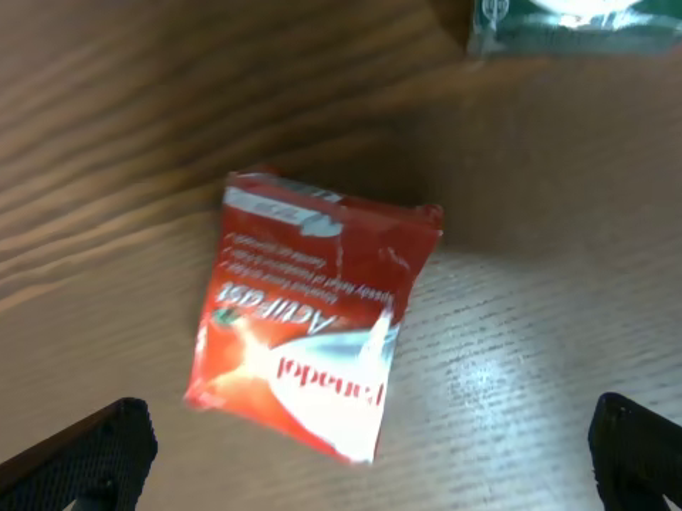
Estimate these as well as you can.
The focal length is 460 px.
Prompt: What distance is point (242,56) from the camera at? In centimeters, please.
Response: 17.6 cm

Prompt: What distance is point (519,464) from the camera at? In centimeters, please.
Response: 18.4 cm

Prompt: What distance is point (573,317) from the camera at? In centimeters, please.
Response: 17.1 cm

